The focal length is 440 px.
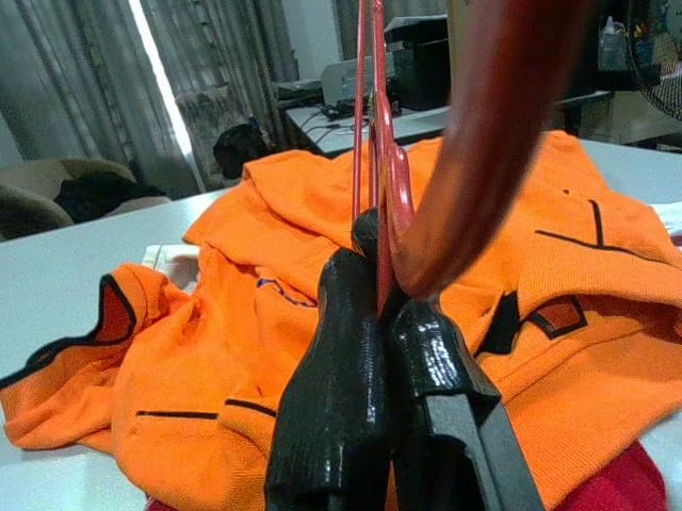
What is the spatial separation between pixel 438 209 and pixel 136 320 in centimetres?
26.9

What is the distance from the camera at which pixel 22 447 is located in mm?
242

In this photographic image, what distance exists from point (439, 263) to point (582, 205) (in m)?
0.25

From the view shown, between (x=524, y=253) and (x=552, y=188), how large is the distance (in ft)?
0.37

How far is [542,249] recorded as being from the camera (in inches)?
8.53

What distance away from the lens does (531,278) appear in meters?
0.20

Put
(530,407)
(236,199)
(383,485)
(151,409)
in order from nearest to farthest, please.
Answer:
(383,485)
(530,407)
(151,409)
(236,199)

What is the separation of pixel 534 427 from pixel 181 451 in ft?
0.44

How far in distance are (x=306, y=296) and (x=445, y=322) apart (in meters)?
0.18

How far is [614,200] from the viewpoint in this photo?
0.33 meters

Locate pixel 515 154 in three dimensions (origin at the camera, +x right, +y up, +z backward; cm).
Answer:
(2.4, 1.4, -6.0)

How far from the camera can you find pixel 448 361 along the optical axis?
0.07 m

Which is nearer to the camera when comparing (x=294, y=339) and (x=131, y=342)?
(x=294, y=339)

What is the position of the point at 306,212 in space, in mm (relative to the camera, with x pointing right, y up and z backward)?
(-30, 35, -355)

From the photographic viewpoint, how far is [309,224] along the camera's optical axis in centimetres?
33.2

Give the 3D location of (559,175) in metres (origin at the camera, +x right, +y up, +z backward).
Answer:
(0.187, 0.069, -0.371)

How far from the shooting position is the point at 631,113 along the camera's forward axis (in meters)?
0.98

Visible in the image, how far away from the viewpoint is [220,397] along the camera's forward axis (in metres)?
0.20

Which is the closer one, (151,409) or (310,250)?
(151,409)

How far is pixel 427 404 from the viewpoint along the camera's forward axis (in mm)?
61

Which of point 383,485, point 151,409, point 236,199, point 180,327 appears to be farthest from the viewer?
point 236,199

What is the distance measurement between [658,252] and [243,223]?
311mm

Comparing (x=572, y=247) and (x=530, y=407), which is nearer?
(x=530, y=407)
